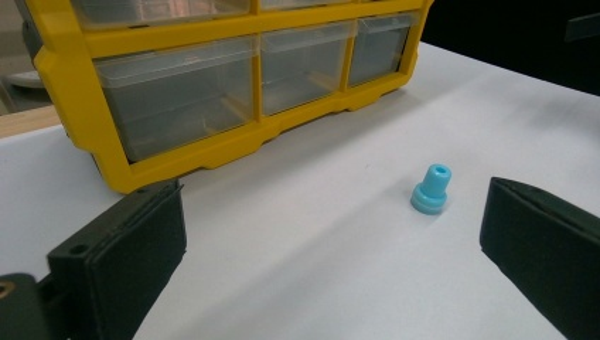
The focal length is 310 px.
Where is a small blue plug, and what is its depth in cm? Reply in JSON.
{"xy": [430, 190], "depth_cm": 24.2}
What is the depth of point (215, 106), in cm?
26.0
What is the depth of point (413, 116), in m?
0.381
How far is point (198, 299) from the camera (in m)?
0.182
